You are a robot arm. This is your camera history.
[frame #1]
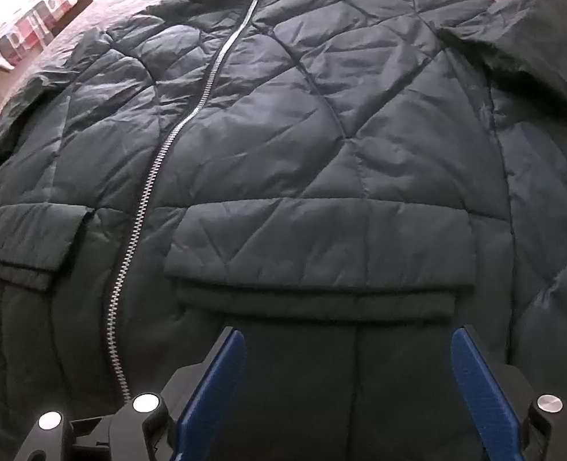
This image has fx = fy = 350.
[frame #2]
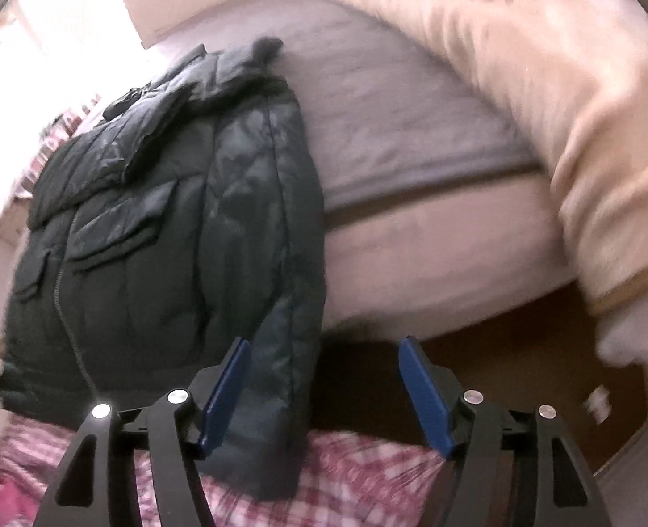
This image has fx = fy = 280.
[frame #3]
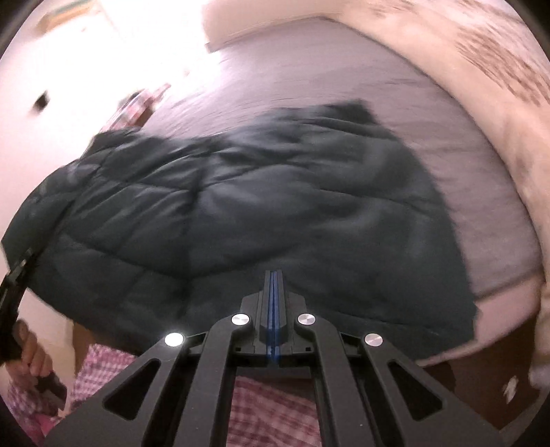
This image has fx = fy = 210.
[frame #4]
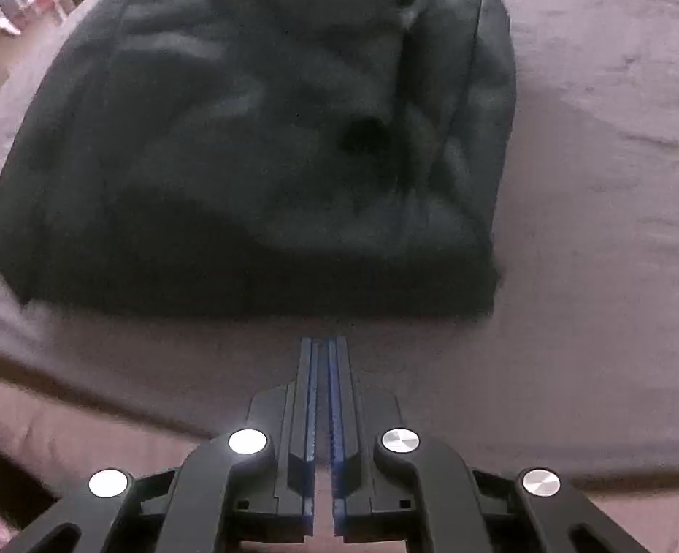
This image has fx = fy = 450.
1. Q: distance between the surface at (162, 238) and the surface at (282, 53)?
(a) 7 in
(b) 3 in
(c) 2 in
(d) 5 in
(b) 3 in
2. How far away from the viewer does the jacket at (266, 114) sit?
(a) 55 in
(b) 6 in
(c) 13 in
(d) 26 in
(b) 6 in
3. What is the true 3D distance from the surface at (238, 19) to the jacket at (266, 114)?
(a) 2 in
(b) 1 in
(a) 2 in
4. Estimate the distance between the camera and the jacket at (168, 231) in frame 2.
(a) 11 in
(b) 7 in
(b) 7 in
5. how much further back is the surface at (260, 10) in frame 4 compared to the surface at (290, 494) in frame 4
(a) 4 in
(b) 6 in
(a) 4 in
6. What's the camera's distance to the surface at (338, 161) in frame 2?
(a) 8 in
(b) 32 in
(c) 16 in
(a) 8 in
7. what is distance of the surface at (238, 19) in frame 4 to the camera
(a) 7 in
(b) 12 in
(a) 7 in
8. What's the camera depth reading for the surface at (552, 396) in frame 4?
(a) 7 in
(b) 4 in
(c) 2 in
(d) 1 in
(a) 7 in
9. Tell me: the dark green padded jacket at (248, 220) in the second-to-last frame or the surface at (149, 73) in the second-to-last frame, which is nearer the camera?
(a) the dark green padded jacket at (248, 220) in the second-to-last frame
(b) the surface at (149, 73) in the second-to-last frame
(a) the dark green padded jacket at (248, 220) in the second-to-last frame
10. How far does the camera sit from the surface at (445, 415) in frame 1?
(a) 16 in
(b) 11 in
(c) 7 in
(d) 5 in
(d) 5 in
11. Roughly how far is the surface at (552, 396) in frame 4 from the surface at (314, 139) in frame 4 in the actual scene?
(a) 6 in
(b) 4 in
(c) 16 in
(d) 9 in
(a) 6 in
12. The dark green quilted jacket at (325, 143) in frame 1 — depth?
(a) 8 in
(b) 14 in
(a) 8 in
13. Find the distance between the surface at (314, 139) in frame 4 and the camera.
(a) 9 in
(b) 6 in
(b) 6 in
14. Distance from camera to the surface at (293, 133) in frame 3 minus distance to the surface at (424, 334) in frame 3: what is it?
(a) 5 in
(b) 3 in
(a) 5 in
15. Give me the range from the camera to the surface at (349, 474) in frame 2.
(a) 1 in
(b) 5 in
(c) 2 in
(b) 5 in
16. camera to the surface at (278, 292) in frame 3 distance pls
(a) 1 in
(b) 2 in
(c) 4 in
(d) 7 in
(c) 4 in
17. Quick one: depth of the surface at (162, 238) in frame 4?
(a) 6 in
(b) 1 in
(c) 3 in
(a) 6 in
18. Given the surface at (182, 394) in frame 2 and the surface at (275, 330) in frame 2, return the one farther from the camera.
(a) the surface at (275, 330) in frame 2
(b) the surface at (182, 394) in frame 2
(a) the surface at (275, 330) in frame 2
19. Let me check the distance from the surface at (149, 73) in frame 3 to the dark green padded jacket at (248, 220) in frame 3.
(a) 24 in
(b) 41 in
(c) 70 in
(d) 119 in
(d) 119 in
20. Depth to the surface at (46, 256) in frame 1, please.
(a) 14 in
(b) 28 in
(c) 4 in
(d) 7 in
(d) 7 in
